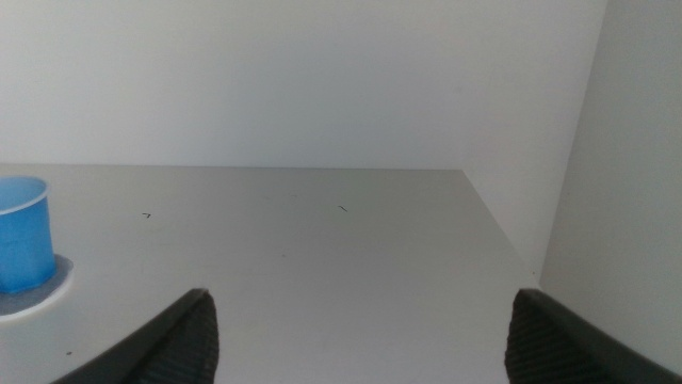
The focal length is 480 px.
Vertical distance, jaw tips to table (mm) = 183
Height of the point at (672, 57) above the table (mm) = 187
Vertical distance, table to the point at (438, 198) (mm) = 0
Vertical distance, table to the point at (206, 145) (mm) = 20
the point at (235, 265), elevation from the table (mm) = 0
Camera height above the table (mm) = 263
